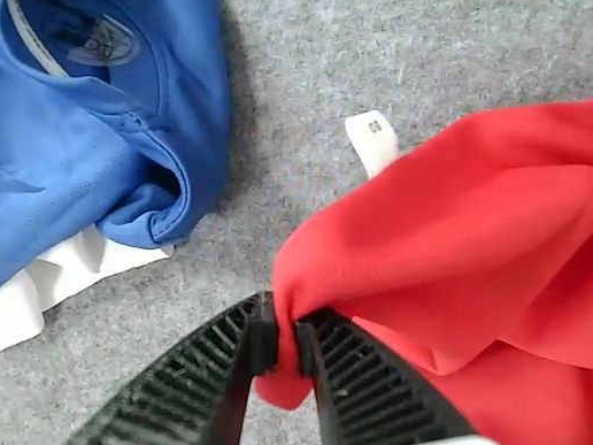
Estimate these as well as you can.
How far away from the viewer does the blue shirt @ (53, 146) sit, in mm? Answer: 203 mm
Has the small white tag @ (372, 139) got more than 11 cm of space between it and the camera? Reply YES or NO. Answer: YES
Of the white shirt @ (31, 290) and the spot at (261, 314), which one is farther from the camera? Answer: the white shirt @ (31, 290)
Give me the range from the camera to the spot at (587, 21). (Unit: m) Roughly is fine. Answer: 0.19 m
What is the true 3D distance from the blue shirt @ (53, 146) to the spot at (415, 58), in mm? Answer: 146 mm
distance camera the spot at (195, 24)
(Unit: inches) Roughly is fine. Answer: 8 in
